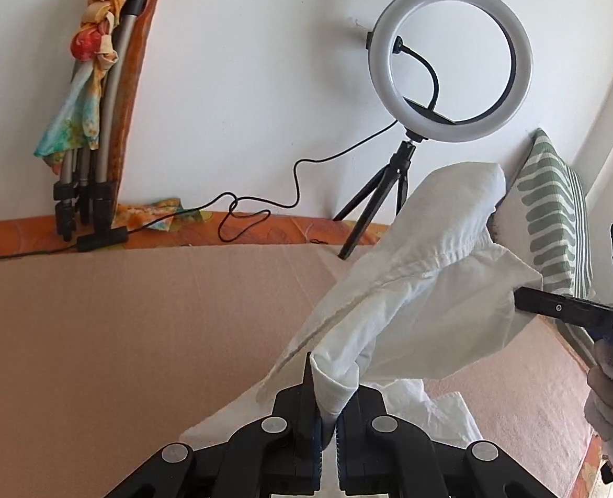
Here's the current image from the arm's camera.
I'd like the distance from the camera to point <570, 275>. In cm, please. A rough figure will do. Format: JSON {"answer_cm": 64}
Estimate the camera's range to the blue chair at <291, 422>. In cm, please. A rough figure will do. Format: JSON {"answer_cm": null}
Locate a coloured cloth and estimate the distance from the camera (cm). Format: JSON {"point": [94, 103], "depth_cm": 25}
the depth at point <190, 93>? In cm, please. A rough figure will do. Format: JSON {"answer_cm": 35}
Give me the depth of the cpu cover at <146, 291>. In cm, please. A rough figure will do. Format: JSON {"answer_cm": null}
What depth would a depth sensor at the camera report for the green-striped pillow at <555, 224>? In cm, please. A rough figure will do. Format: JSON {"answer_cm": 68}
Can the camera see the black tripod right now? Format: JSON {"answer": true}
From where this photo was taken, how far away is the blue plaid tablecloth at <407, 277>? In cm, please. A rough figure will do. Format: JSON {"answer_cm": null}
